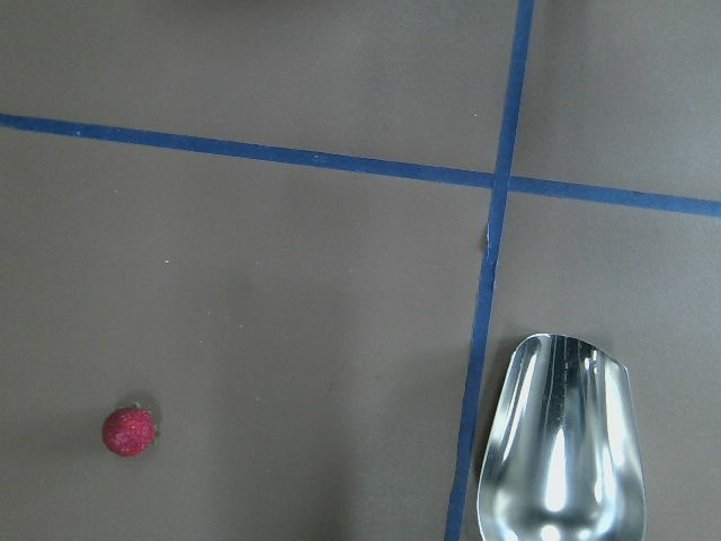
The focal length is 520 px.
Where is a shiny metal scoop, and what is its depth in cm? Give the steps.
Pixel: (560, 438)
Opposite edges: (489, 437), (637, 437)
Size in the image = 637 - 489 = 148 px
Real size ≈ 9.2 cm
Distance = focal length · real size / size in the image = 520 · 9.2 / 148 = 32.3 cm
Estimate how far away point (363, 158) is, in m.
0.345
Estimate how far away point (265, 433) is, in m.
0.348
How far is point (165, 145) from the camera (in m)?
0.350
